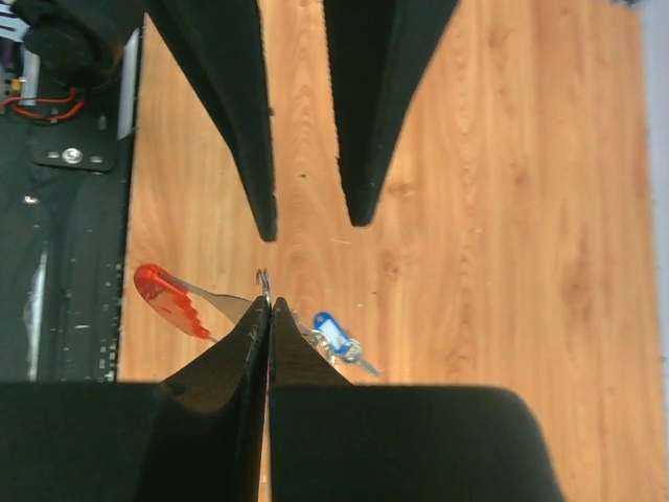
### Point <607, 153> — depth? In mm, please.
667

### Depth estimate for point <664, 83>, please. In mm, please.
710

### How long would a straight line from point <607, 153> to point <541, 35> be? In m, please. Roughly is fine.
0.19

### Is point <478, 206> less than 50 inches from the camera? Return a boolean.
true

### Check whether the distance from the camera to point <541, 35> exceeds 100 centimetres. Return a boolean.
false

